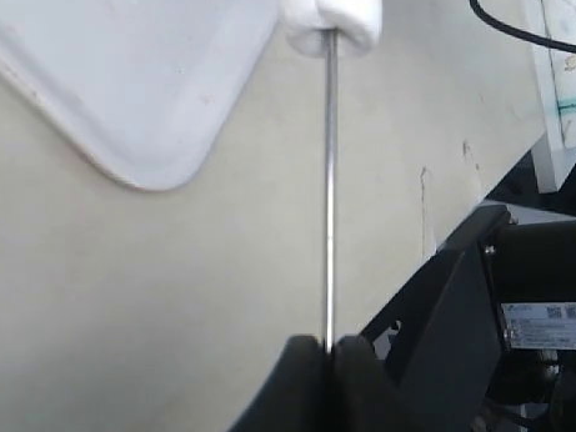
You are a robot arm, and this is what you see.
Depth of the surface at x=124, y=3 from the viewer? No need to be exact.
23 cm

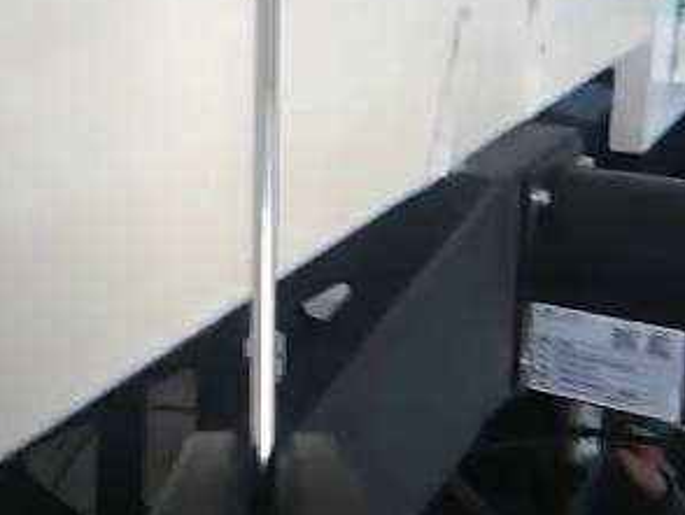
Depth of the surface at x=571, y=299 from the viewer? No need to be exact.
46 cm

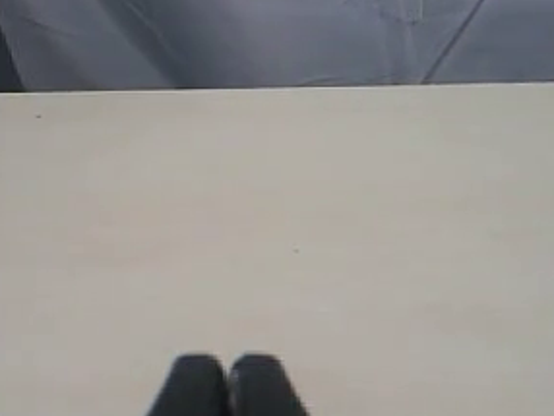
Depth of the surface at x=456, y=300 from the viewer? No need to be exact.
50 cm

